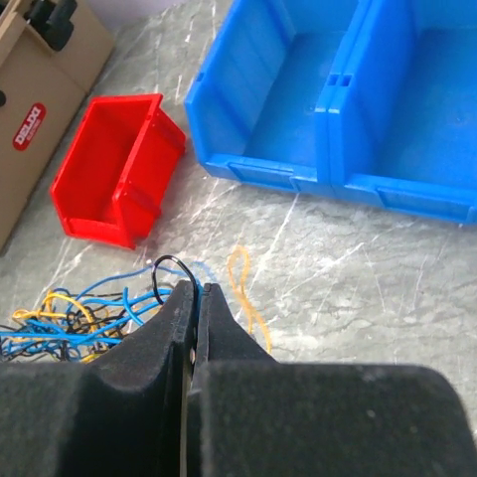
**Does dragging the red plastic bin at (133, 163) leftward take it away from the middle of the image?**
yes

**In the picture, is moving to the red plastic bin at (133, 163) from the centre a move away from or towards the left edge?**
towards

